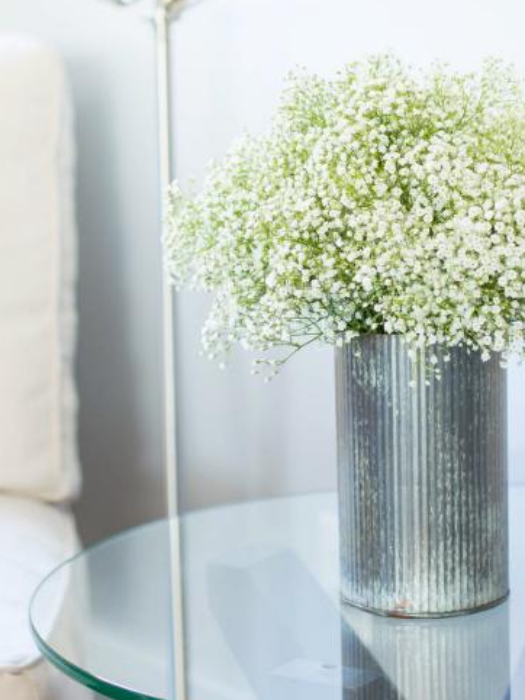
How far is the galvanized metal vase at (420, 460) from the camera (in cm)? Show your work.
Edges: (406, 343), (406, 618)
Real size ≈ 17.4 cm
Size in the image = 618 − 343 = 275 px
Focal length ≈ 1540 px
Depth = focal length × real size / size in the image = 1540 × 17.4 / 275 = 97.4 cm
